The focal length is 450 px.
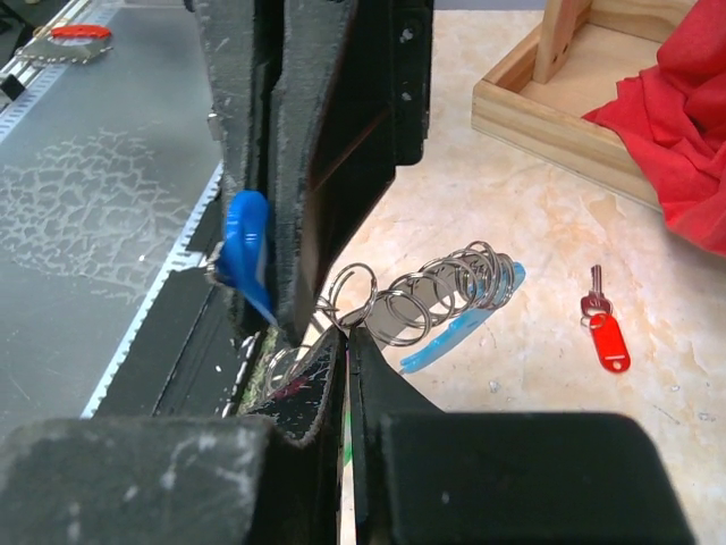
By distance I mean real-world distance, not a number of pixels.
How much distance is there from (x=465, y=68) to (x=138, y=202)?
41.8 cm

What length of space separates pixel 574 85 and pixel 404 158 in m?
0.44

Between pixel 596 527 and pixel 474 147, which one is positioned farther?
pixel 474 147

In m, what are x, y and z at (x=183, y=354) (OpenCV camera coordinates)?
(-0.160, 0.070, 0.395)

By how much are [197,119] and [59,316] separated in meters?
0.28

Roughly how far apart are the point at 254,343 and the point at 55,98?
51.9cm

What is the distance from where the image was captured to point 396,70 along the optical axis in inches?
5.17

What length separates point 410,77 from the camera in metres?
0.13

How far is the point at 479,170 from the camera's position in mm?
456

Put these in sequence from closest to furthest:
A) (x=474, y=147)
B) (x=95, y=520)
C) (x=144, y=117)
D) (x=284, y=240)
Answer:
(x=95, y=520)
(x=284, y=240)
(x=474, y=147)
(x=144, y=117)

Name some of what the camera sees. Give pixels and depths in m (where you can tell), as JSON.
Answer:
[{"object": "key", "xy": [245, 244], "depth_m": 0.083}, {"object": "keyring", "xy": [484, 281]}]

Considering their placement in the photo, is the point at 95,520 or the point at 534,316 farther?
the point at 534,316

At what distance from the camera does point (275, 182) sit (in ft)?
0.32

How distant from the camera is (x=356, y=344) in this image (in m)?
0.12

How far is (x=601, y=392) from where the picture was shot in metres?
0.33

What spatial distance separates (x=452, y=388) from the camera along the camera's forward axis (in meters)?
0.35

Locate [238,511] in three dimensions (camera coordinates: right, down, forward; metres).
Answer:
(-0.008, 0.016, 0.030)

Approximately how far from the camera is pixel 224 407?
0.37 metres
